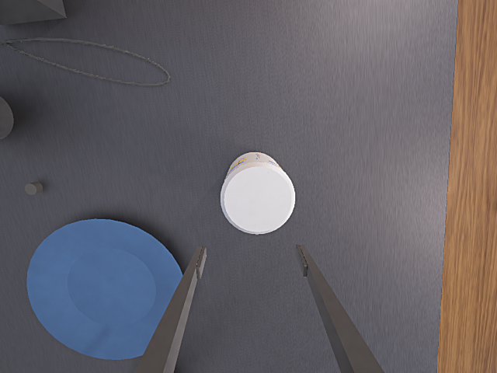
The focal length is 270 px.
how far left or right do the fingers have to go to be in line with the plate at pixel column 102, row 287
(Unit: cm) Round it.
Left: 22 centimeters.
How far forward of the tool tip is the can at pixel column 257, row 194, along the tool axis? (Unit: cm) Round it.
8 centimeters.
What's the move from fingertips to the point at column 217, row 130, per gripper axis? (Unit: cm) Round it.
Left: 4 centimeters; up: 7 centimeters; forward: 19 centimeters.
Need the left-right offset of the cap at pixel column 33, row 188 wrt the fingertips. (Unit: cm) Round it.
Left: 28 centimeters.
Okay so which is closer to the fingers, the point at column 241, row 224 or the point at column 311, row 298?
The point at column 241, row 224.
